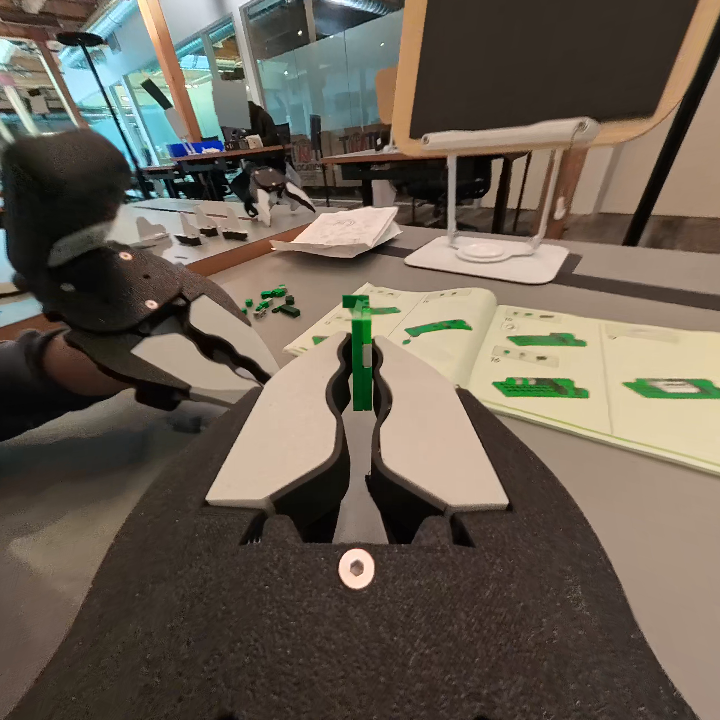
[INFO] the surface at column 219, row 430 range from camera: 7.9 centimeters
[INFO] true distance the surface at column 682, row 46 to the surface at column 33, row 558: 65.1 centimeters
[INFO] range to the surface at column 33, row 558: 17.8 centimeters
[INFO] the surface at column 477, row 114 z-depth: 39.4 centimeters
[INFO] the surface at column 419, row 224 depth: 314.7 centimeters
